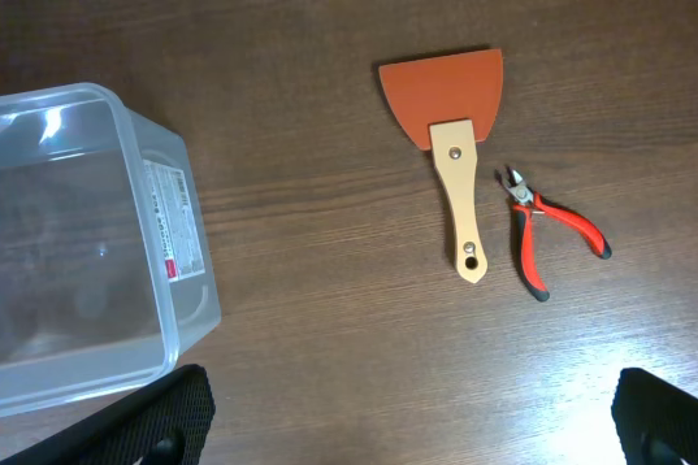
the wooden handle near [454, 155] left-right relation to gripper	right
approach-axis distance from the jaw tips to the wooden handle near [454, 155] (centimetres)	26.2
